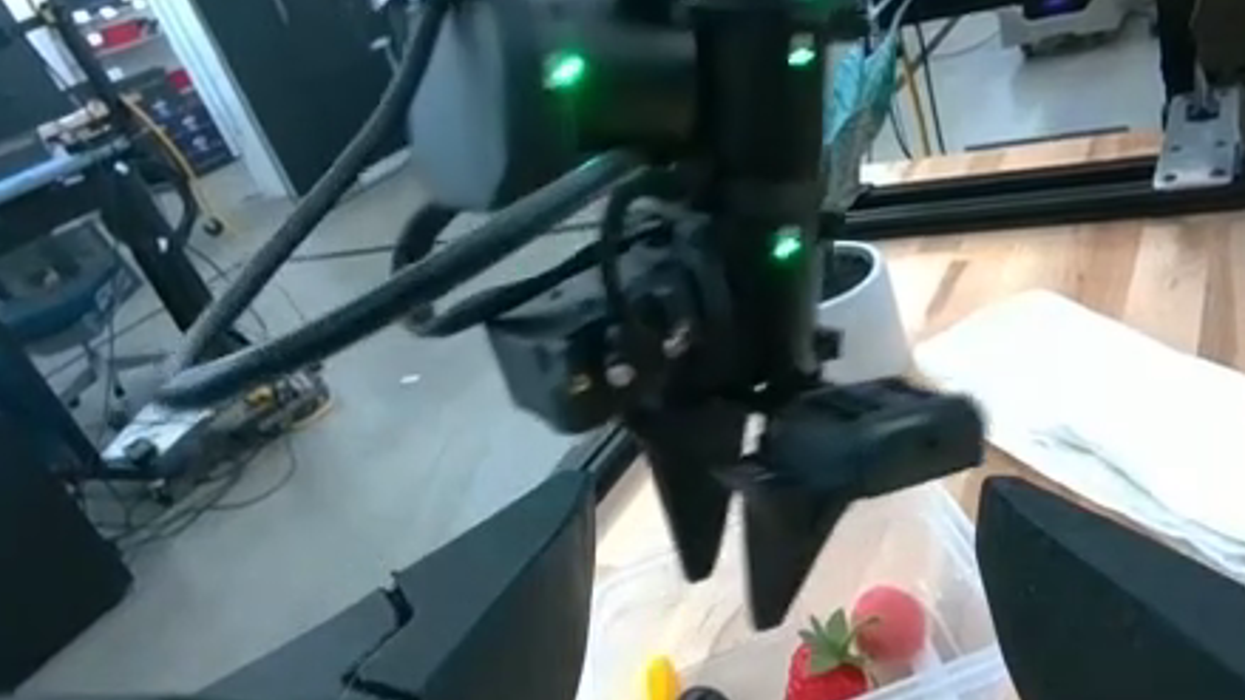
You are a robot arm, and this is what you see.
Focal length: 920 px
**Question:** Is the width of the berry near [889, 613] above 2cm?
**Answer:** yes

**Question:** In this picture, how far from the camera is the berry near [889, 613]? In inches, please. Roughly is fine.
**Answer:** about 15in

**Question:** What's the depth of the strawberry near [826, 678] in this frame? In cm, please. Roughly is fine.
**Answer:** about 36cm

